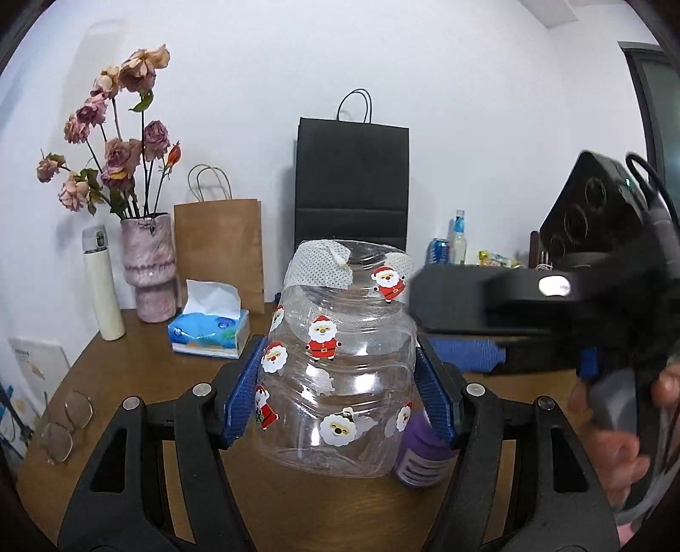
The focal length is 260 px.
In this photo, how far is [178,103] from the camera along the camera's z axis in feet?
1.489

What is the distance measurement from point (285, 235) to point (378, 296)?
57.5 cm

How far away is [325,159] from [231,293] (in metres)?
0.323

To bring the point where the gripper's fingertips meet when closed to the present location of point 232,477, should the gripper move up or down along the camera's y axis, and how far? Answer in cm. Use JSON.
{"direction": "down", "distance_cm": 18.7}

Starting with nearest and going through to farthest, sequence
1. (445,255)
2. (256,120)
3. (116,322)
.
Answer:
(116,322) → (256,120) → (445,255)

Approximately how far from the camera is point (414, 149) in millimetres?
685

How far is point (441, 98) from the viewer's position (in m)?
0.658

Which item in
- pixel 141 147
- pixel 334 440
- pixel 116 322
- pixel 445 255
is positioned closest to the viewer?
pixel 334 440

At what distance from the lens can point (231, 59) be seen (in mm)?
457

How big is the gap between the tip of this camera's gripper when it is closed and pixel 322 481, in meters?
0.204

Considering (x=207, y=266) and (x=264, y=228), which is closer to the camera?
(x=207, y=266)

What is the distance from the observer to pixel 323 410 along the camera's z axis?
0.073 metres

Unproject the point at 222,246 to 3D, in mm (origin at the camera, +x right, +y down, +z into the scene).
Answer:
(-256, -53, 541)

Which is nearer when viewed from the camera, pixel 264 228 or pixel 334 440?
pixel 334 440

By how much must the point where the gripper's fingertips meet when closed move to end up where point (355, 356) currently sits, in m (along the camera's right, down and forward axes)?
(0.006, -0.007, -0.049)

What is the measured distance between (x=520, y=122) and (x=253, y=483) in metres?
1.349

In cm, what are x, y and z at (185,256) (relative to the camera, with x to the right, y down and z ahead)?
(-35.0, -3.2, 53.0)

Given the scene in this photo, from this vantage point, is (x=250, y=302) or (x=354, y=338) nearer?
(x=354, y=338)

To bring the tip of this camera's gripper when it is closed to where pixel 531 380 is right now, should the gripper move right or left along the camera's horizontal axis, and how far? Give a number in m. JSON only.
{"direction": "right", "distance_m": 0.355}

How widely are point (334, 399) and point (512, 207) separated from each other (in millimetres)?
1117

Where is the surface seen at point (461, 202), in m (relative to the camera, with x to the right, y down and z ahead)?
(0.415, -0.227, 0.789)

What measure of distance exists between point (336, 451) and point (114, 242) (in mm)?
685

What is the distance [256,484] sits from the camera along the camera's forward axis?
195mm

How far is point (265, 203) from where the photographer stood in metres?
0.606

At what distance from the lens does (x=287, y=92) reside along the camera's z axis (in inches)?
21.04

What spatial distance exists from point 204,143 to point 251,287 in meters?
0.365

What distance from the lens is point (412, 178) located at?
710 mm
